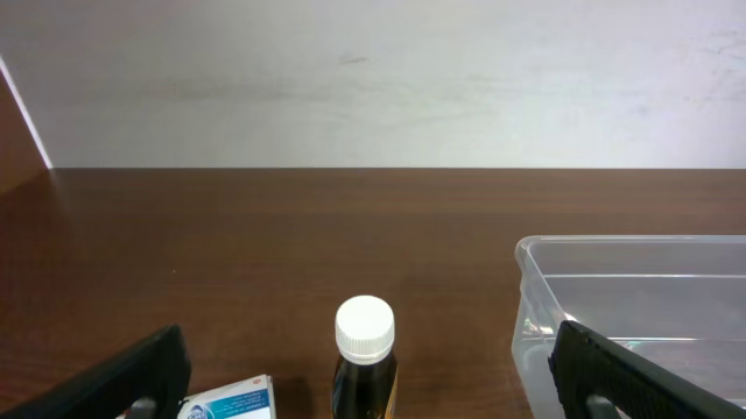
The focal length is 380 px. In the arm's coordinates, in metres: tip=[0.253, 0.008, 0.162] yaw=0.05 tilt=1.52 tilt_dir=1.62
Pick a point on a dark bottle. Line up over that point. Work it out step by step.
Dark bottle: at (364, 391)
Where the gripper would land: below the image
Gap right in the image ≈ -0.003 m
Gap up in the image ≈ 0.054 m
Image right, in the arm's axes = (cos(yaw), sin(yaw)) = (cos(0.05), sin(0.05)) = (0.999, 0.050)
Image up, in the arm's axes = (-sin(yaw), cos(yaw)) = (-0.050, 0.999)
Move = gap right × image right + gap up × image up = -0.003 × (0.999, 0.050) + 0.054 × (-0.050, 0.999) = (-0.006, 0.054) m
Goal = tip + move = (0.253, 0.008) + (-0.006, 0.054) = (0.247, 0.062) m
Length of the move = √((-0.006)² + 0.054²) = 0.054 m
Lined up before moving (within 0.02 m)? 0.054 ≥ 0.02, so no
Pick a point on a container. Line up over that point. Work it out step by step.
Container: at (651, 289)
Where the gripper would land: below the image
Gap right in the image ≈ 0.211 m
Gap up in the image ≈ 0.153 m
Image right, in the arm's axes = (cos(yaw), sin(yaw)) = (cos(0.05), sin(0.05)) = (0.999, 0.050)
Image up, in the arm's axes = (-sin(yaw), cos(yaw)) = (-0.050, 0.999)
Move = gap right × image right + gap up × image up = 0.211 × (0.999, 0.050) + 0.153 × (-0.050, 0.999) = (0.203, 0.163) m
Goal = tip + move = (0.253, 0.008) + (0.203, 0.163) = (0.456, 0.171) m
Length of the move = √(0.203² + 0.163²) = 0.260 m
Lined up before moving (within 0.02 m)? 0.260 ≥ 0.02, so no
